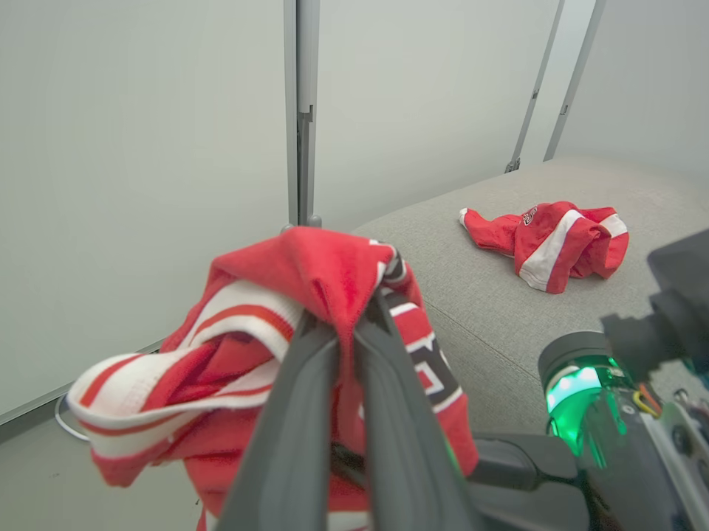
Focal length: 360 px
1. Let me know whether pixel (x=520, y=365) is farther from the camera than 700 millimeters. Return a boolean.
False
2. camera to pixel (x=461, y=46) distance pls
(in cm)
Approximately 93.3 centimeters
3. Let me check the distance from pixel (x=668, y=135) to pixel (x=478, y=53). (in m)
Approximately 0.643 meters
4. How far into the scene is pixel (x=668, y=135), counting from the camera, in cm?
Approximately 105.6 centimeters
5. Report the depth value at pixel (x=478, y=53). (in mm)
Approximately 996 millimeters
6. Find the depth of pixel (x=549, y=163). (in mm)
Approximately 1025 millimeters
